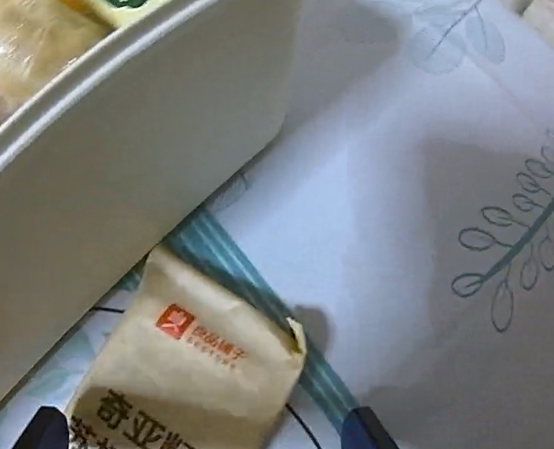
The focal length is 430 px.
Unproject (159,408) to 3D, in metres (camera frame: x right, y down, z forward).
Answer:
(-0.034, 0.054, 0.111)

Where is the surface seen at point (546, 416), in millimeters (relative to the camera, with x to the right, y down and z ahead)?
(105, 64, 123)

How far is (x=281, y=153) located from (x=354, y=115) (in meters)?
0.035

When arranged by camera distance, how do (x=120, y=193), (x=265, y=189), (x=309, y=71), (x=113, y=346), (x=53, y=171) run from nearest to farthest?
(x=53, y=171)
(x=120, y=193)
(x=113, y=346)
(x=265, y=189)
(x=309, y=71)

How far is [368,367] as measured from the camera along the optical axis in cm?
13.0

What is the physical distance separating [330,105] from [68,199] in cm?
11.5

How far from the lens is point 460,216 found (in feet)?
0.490

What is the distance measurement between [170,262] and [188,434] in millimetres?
55

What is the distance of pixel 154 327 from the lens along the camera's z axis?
12.2cm

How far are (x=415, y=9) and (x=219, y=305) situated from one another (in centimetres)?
17.7

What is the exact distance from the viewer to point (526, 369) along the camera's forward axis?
5.10 inches

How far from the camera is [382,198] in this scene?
0.151 m

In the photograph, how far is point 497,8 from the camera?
196 millimetres

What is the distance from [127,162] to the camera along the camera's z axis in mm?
90

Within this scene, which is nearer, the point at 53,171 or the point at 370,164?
the point at 53,171

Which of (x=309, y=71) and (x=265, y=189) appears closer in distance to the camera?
(x=265, y=189)

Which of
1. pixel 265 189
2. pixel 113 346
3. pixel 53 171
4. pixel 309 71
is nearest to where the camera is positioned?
pixel 53 171

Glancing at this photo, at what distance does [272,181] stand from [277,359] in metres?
0.064

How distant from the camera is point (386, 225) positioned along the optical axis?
0.147 meters

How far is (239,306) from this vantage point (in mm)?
127

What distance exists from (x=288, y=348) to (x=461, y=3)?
0.672 ft

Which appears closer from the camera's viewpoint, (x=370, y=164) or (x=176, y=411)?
(x=176, y=411)

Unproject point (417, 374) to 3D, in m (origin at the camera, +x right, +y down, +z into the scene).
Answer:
(0.048, 0.047, 0.129)
